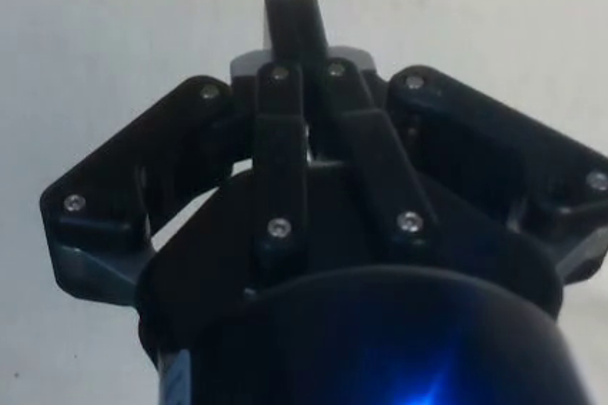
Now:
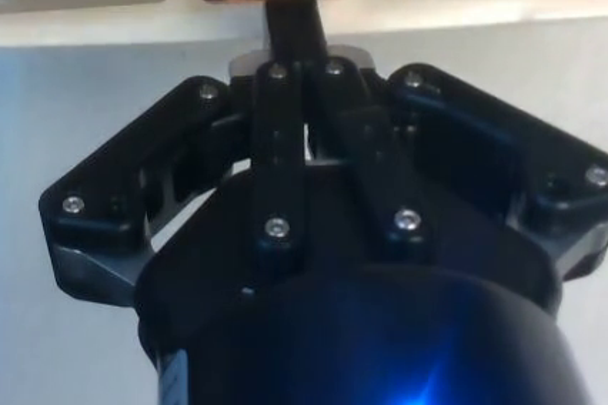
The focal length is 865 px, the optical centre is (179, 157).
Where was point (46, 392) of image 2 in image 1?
out of view
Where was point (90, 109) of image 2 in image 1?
out of view
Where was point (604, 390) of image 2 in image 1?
out of view
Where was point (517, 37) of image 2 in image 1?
out of view
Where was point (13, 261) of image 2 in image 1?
out of view
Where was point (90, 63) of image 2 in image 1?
out of view
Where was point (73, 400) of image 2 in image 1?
out of view
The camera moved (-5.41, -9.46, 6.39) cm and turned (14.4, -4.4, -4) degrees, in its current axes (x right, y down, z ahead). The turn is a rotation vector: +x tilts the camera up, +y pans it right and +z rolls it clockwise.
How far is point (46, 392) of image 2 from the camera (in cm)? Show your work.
Match in image 1: out of view, so can't triangulate
Estimated depth: about 54.0 cm
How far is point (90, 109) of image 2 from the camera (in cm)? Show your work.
Match in image 1: out of view, so can't triangulate
Estimated depth: about 48.1 cm
